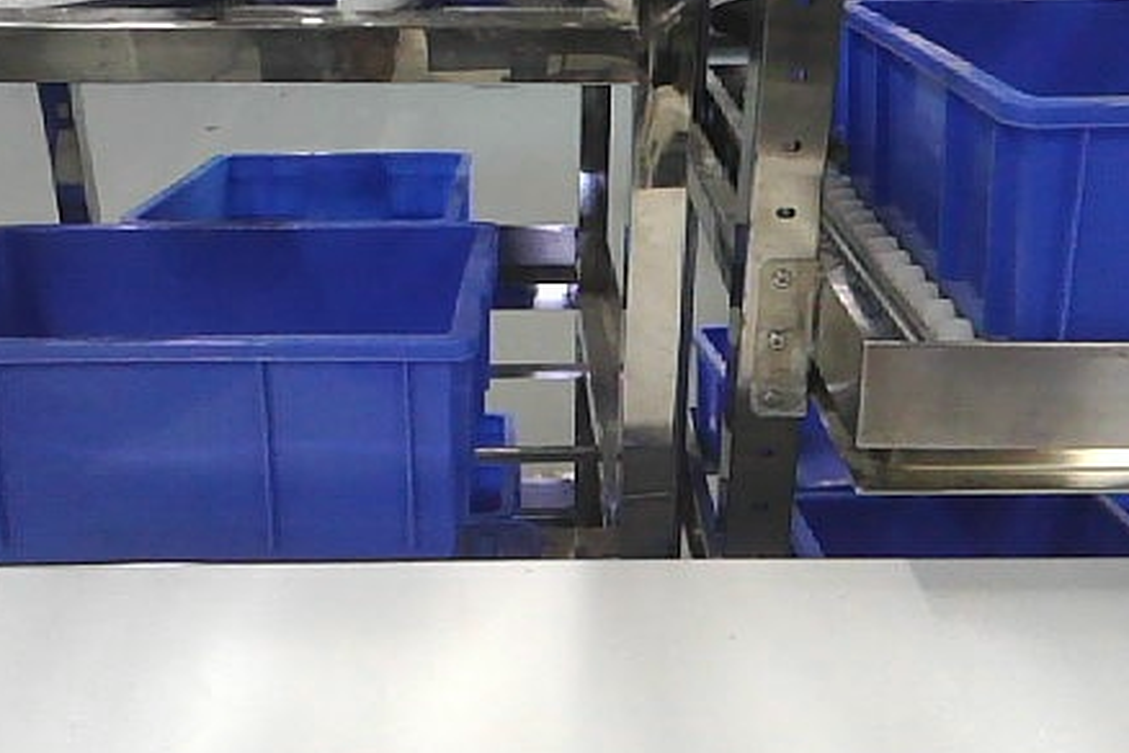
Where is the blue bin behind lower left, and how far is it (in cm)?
(297, 184), 161.6 cm
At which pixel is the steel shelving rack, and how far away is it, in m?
(895, 411), 0.772 m
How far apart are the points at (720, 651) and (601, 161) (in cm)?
99.0
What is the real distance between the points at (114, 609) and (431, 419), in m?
0.237
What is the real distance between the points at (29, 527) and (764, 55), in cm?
62.0
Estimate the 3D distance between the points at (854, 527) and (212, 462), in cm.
74.4
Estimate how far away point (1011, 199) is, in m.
0.763
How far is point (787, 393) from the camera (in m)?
0.919
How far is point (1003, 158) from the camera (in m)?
0.766
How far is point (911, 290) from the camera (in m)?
0.934
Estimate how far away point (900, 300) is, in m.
0.937
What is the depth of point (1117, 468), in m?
0.820
